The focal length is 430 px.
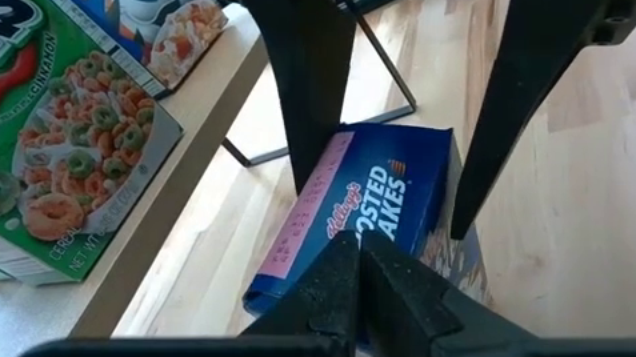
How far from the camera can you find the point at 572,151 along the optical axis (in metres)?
0.240

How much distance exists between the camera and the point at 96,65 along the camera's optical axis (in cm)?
15.4

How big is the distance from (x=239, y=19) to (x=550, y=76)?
205 mm

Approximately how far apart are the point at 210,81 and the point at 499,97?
0.463 feet

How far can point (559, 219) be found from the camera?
0.219m

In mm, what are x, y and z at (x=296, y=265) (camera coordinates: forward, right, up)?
(120, -6, -24)

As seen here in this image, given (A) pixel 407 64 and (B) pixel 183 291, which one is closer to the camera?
(B) pixel 183 291

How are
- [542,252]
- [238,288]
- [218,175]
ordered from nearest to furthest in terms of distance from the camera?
1. [542,252]
2. [238,288]
3. [218,175]

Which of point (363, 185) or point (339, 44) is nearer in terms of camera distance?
point (363, 185)

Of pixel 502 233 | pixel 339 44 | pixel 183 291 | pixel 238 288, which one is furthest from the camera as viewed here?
pixel 183 291

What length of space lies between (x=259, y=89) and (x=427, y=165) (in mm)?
490

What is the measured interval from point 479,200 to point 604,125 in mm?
167

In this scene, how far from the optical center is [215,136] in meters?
0.179

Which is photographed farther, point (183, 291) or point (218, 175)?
point (218, 175)

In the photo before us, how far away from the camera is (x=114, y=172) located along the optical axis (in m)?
0.152

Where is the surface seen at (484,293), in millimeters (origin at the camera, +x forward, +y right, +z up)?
(183, 71, -49)

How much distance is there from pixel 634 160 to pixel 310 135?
0.178 m

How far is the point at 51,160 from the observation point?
0.449ft

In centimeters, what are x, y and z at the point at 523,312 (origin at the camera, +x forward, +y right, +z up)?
(19.9, 9.5, -6.2)

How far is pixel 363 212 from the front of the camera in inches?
4.86

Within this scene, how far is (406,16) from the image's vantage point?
0.480m

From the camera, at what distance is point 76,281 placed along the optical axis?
0.459ft

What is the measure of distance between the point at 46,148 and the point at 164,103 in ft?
0.336
